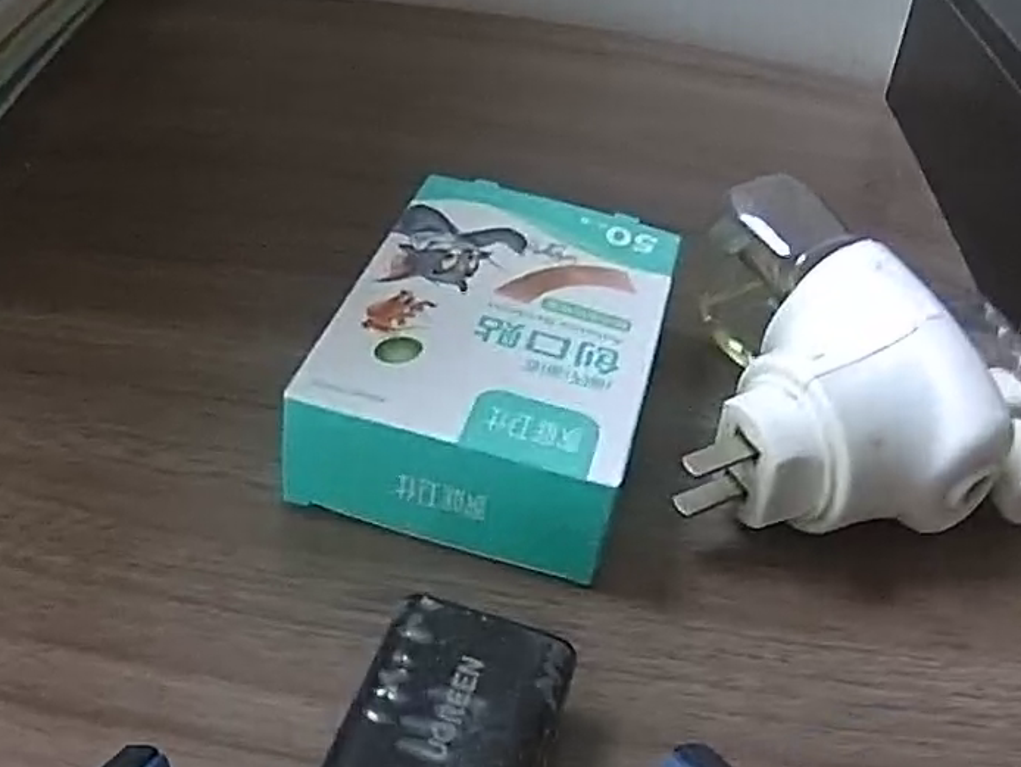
Locate the black charger and estimate the distance from the camera (mm).
(449, 733), 181 millimeters
